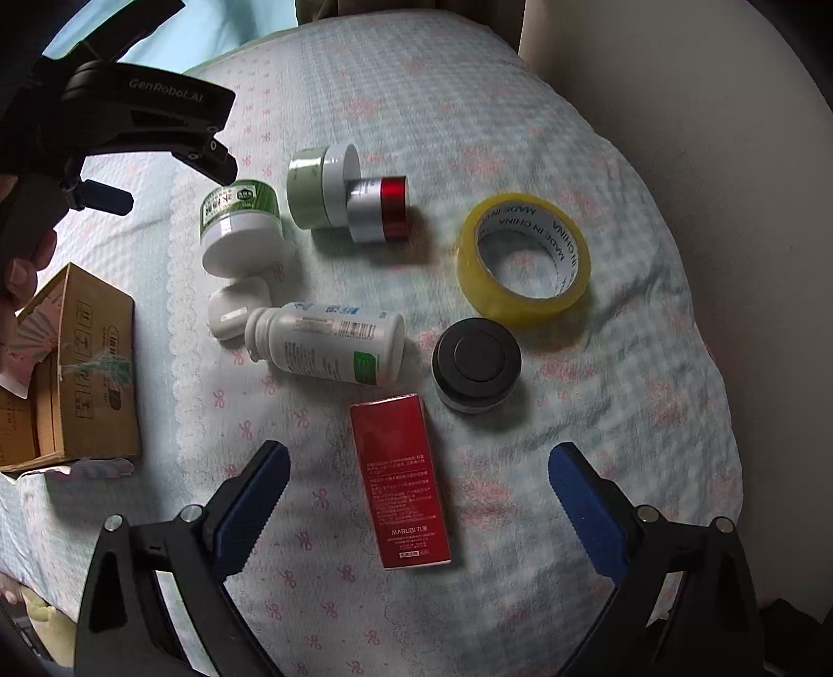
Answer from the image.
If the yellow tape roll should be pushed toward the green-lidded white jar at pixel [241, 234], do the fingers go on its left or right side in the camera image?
right

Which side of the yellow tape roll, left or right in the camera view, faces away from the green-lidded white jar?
right

